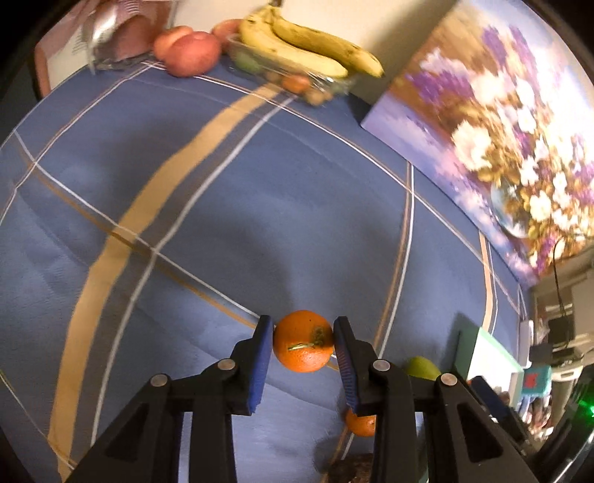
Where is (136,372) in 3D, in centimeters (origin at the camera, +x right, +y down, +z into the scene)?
(-11.0, 7.4, 11.0)

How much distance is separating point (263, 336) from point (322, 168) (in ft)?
0.58

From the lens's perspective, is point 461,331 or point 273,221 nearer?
point 273,221

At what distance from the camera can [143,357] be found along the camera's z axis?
115mm

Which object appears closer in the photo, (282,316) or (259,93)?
(282,316)

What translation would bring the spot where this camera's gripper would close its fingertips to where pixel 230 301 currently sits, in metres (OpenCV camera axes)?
(-0.047, -0.007, 0.018)

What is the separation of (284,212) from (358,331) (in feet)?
0.38

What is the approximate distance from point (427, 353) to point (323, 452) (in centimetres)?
14.2

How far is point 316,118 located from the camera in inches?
9.55

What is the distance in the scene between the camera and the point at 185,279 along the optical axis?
0.464 feet

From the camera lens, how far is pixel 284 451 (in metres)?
0.13

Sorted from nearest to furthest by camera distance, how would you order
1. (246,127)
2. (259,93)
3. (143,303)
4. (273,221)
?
(143,303) < (273,221) < (246,127) < (259,93)

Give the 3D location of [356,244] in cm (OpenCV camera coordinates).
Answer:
(5.0, -1.5, 20.0)

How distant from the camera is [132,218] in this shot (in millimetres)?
136

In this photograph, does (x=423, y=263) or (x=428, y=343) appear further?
(x=423, y=263)

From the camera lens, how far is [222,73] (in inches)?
8.72

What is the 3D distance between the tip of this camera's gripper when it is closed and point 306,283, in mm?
46

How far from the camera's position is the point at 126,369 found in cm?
10.8

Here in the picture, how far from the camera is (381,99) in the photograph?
0.763 ft

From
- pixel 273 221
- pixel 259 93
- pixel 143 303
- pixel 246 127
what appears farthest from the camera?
pixel 259 93

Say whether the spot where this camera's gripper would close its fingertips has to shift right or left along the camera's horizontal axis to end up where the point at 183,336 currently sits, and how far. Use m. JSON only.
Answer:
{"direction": "left", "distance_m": 0.077}

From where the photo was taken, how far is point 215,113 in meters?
0.19

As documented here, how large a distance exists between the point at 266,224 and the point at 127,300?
119 mm

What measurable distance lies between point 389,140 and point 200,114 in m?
0.25

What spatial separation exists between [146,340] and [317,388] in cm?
12.6

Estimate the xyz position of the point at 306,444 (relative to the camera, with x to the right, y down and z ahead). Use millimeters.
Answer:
(4, 141, 134)

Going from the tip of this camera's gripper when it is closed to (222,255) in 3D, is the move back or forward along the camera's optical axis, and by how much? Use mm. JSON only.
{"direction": "forward", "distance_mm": 25}
